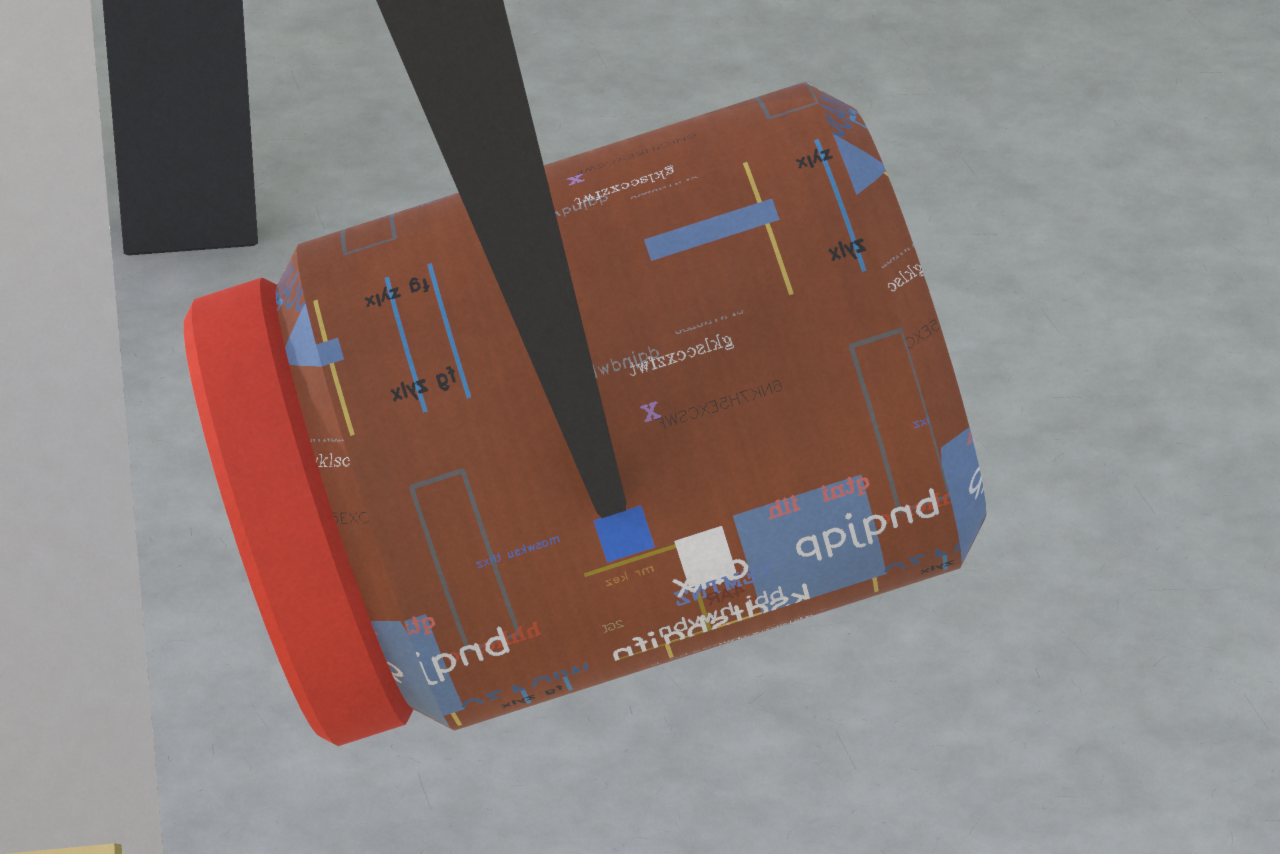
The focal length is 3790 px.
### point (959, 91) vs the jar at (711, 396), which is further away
point (959, 91)

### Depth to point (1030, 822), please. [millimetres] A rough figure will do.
2584

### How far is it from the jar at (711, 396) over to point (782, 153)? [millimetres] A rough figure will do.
40

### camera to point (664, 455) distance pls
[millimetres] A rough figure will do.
555

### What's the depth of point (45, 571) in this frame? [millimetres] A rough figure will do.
1312

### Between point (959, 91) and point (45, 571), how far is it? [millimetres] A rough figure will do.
2382

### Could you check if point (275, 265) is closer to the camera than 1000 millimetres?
Nope

